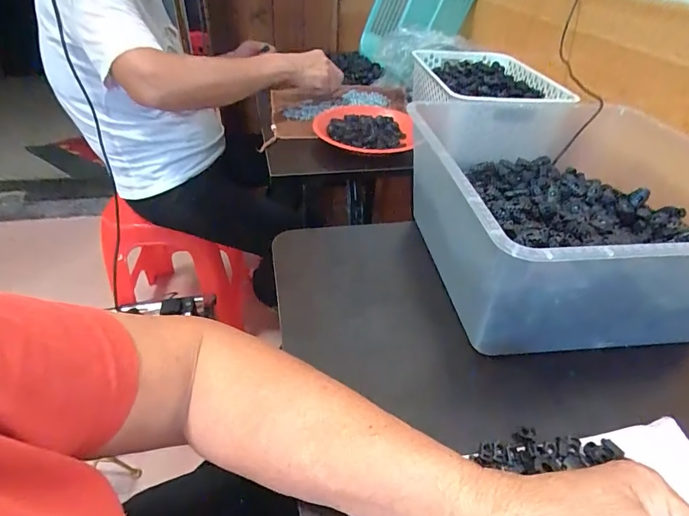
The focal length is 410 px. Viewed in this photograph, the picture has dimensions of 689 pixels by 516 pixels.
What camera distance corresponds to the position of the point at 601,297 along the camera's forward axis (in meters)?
0.318

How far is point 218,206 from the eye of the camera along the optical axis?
1.023 meters

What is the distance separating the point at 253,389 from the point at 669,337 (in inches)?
14.96

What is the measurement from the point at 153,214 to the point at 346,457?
897 mm

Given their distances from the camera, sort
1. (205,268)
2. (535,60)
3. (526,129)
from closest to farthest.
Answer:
1. (526,129)
2. (535,60)
3. (205,268)

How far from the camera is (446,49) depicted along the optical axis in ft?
3.021

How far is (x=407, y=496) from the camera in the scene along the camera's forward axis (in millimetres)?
215

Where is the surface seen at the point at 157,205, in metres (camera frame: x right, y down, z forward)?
(-0.443, -0.125, 0.962)

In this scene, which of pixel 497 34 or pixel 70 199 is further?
pixel 70 199

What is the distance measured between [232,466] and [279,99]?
32.80 inches

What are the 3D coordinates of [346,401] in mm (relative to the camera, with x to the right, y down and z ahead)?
(2, 91, 257)

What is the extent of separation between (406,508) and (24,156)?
2.682 metres

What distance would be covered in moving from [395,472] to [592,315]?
8.76 inches

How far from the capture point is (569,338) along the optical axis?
0.362 meters

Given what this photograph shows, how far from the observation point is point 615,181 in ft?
1.783

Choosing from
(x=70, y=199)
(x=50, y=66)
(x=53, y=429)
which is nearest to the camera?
(x=53, y=429)

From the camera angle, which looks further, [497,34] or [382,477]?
[497,34]

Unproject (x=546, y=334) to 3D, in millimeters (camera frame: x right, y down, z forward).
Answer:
(177, 67, 355)

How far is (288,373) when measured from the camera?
27.9cm

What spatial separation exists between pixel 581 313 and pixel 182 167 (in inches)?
34.38

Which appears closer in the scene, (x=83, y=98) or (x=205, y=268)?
(x=83, y=98)

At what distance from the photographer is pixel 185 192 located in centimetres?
96.8

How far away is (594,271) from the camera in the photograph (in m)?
0.290
